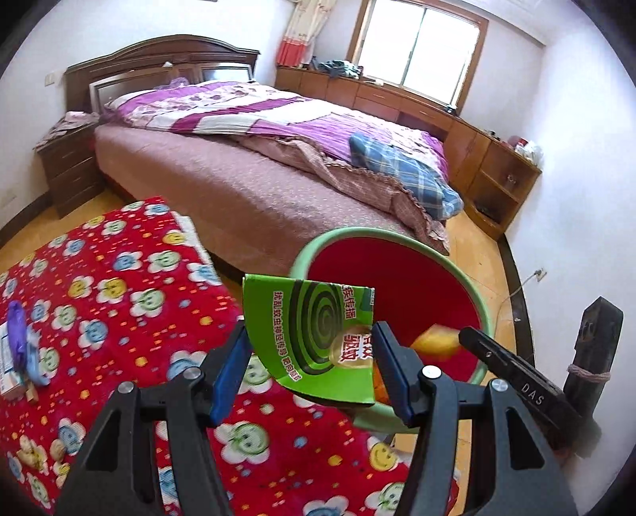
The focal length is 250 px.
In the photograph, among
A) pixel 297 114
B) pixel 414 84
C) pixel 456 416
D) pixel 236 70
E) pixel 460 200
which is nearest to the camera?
pixel 456 416

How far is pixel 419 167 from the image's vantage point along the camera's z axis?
1.965 ft

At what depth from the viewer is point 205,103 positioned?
1.221 metres

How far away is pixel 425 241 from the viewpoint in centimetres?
55.9

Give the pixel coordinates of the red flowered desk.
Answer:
(120, 278)

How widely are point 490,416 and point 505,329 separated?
4.832 ft

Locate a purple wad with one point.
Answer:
(18,338)

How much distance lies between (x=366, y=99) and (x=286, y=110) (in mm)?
1647

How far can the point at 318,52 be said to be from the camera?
2.386 m

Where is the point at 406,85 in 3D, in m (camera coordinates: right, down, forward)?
(1.164, -2.278, 2.367)

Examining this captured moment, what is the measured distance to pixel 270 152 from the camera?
2.393 feet

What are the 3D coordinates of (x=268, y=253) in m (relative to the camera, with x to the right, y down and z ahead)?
(-0.129, -0.025, 0.668)

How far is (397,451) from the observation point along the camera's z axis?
19.0cm

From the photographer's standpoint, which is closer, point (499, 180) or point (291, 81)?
point (499, 180)

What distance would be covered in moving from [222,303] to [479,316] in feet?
0.977

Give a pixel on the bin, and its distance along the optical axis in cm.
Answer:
(302, 255), 24.8 cm

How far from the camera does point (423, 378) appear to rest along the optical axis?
0.232 ft

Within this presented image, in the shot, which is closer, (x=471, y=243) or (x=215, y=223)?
(x=215, y=223)

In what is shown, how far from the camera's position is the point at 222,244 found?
0.747 m

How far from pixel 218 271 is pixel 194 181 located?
0.375 meters
